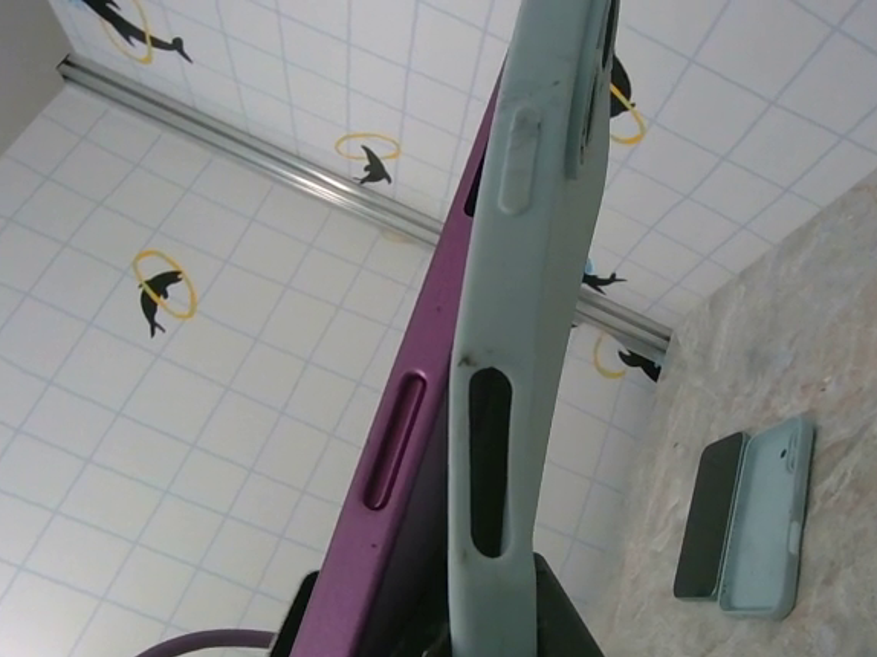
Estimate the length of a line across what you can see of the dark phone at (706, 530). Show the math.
Actual size ≈ 14.7 cm
Opposite edges: (693, 599), (724, 437)
Size in the image = √((724 − 693)² + (599 − 437)²) = 165 px
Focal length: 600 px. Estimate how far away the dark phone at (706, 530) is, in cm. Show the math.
Distance from the camera = focal length × actual size / size in the image = 600 × 14.7 / 165 = 53.5 cm
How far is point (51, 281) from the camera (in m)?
0.762
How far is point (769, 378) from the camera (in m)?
0.540
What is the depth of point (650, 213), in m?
0.700
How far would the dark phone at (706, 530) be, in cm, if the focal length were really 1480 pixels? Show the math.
Distance from the camera = focal length × actual size / size in the image = 1480 × 14.7 / 165 = 131.9 cm
